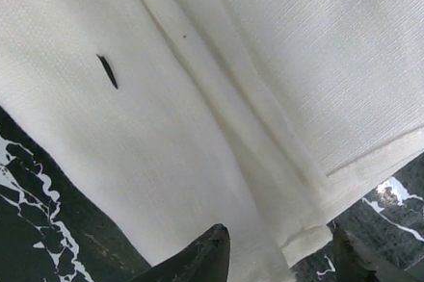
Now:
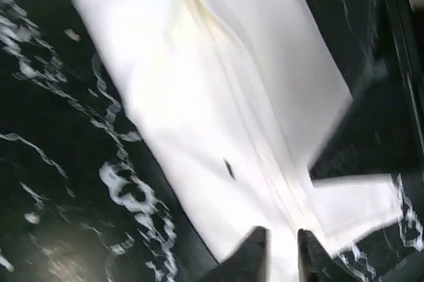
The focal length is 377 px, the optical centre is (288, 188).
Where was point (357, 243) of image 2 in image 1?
[401, 173]
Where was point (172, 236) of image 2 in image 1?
[54, 196]
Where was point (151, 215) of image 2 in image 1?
[7, 166]
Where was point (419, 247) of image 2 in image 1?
out of view
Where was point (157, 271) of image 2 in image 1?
[49, 252]
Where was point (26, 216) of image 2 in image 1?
out of view
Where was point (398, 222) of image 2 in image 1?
out of view
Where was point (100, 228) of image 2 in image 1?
out of view
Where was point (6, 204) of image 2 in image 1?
out of view
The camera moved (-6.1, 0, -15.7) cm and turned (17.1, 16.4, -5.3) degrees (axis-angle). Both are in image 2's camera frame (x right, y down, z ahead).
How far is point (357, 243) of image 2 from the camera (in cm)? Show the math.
In image 1: (401, 173)
Lens distortion: small
Without the rotation = (401, 173) rotated by (-17.1, -16.4, 5.3) degrees = (287, 292)
Shift in x = 287 − 357 = -70 px
Pixels from centre = 287 − 288 = -1 px
Depth = (focal length × move right − pixels from centre × move ahead) ÷ shift = (377 × (-6.1) − (-1) × (-15.7)) ÷ (-70) = (-2299.7 − 15.7) ÷ (-70) = -2315.4 ÷ (-70) = 33.1 cm
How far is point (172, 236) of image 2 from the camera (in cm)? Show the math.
In image 1: (54, 196)
Lens distortion: small
Without the rotation = (54, 196) rotated by (-17.1, -16.4, 5.3) degrees = (-160, 297)
Shift in x = -160 − 172 = -332 px
Pixels from centre = -160 − 288 = -448 px
Depth = (focal length × move right − pixels from centre × move ahead) ÷ shift = (377 × (-6.1) − (-448) × (-15.7)) ÷ (-332) = (-2299.7 − 7033.6) ÷ (-332) = -9333.3 ÷ (-332) = 28.1 cm
